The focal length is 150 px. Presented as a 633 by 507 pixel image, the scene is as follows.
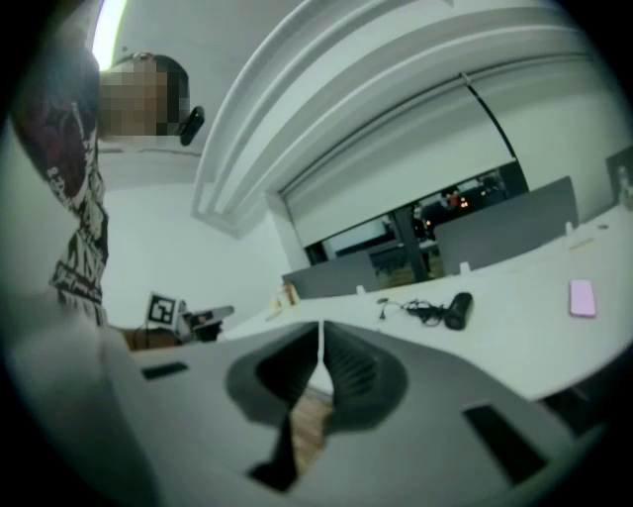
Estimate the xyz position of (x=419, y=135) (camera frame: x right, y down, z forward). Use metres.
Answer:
(0.593, -0.684, 0.657)

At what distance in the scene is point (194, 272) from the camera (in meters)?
1.30

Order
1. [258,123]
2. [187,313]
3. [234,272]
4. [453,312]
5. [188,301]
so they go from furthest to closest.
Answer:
[234,272] → [188,301] → [258,123] → [453,312] → [187,313]

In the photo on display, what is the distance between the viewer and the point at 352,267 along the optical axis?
82.7 cm

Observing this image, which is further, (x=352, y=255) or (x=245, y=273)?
(x=245, y=273)

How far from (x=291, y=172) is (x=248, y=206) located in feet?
2.17

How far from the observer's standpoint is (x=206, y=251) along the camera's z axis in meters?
1.46

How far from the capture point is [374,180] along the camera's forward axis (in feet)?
2.96

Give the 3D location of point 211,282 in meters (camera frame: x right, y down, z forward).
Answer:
(-1.195, 0.358, 1.406)

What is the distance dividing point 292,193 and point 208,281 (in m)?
1.30

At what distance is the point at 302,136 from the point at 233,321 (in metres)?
1.90

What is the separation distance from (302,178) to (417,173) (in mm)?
894

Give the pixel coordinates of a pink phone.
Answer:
[582, 296]

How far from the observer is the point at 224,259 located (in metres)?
1.58

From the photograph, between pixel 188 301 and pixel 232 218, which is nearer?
pixel 188 301

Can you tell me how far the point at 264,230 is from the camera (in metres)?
1.40

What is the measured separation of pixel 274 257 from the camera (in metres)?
1.39

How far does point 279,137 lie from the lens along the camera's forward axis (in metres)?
0.93
